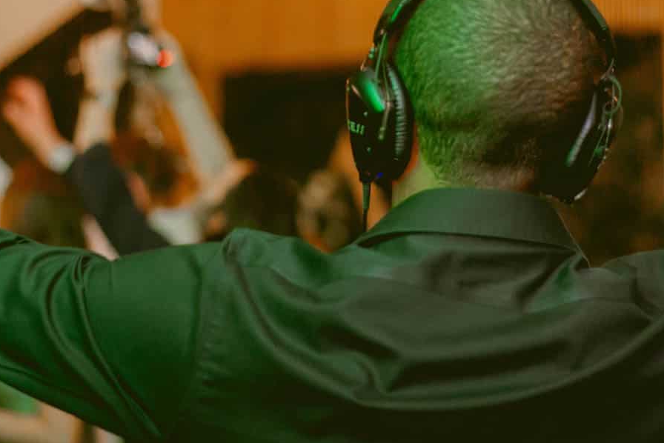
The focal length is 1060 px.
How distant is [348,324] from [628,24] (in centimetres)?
371

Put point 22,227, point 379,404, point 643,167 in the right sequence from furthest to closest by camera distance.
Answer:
point 643,167 → point 22,227 → point 379,404

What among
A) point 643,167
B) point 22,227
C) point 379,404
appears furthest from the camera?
point 643,167

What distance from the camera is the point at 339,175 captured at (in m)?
3.88

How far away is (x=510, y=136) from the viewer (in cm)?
85

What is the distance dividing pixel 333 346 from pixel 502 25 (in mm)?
283

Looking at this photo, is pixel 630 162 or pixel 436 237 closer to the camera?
pixel 436 237

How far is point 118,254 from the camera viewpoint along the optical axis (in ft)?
6.84

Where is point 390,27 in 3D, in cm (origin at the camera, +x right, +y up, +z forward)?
(5, 16, 89)

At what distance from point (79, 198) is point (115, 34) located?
80 cm

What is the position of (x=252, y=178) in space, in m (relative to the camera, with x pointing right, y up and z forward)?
(-0.20, 0.11, 2.65)

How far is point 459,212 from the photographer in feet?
2.79

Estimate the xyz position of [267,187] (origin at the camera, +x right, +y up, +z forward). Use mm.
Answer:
(-159, 85, 2607)

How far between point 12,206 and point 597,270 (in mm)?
1922

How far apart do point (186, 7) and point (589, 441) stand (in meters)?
4.37

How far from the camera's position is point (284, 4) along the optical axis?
475 cm

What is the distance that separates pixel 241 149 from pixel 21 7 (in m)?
1.13

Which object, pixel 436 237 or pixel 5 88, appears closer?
pixel 436 237

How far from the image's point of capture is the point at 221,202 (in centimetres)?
263

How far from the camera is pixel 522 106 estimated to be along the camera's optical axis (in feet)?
2.76

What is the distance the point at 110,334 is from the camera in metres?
0.81

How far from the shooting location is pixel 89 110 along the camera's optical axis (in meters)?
2.52

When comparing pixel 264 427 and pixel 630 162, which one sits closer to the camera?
pixel 264 427
